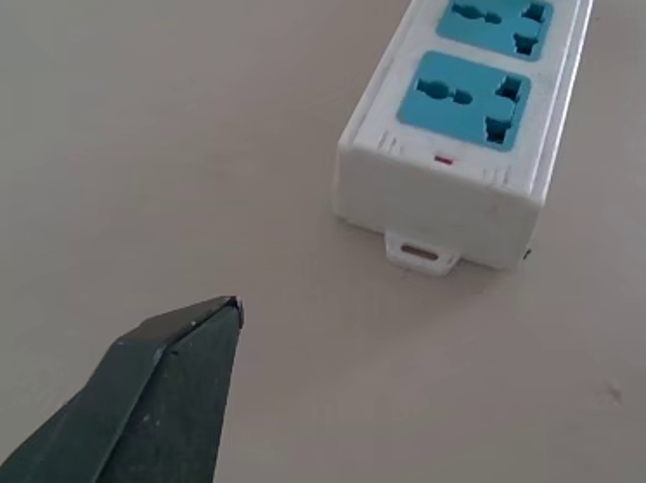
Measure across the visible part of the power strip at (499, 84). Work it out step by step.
Physical span ≈ 5.6 cm
Endpoints: (388, 45), (567, 108)
Apparent span = √((567 - 388)² + (108 - 45)²) = 190 px
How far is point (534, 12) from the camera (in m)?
0.221
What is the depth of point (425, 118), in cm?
18.6
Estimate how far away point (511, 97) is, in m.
0.201
